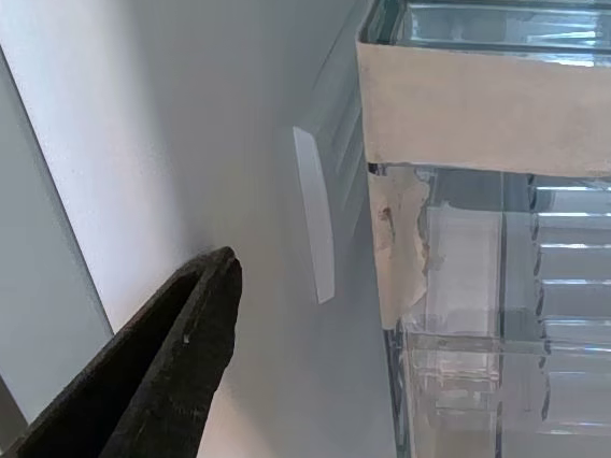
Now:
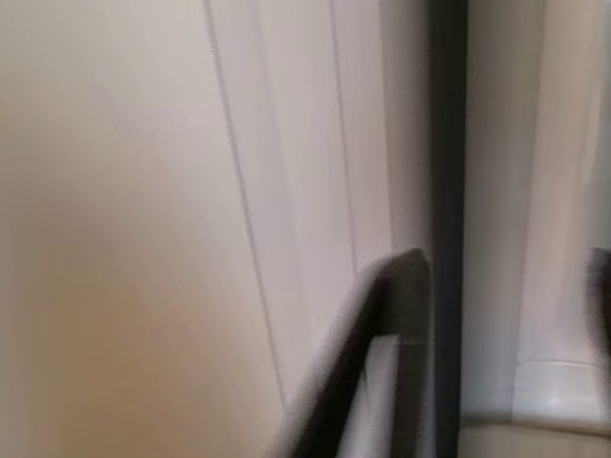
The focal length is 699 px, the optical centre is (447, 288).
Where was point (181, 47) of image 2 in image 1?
out of view
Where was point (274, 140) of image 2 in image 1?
out of view
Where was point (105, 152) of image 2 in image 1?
out of view
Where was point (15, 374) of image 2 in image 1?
out of view
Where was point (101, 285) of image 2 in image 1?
out of view
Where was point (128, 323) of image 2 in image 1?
out of view
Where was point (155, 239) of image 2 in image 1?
out of view
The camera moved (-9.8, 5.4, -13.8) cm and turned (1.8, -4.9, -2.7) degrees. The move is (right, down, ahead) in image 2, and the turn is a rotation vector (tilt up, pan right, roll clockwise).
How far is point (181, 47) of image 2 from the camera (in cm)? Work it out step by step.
Match in image 1: out of view, so can't triangulate
Estimated depth ≈ 28.3 cm
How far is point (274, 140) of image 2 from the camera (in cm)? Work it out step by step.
Match in image 1: out of view, so can't triangulate
Estimated depth ≈ 30.4 cm
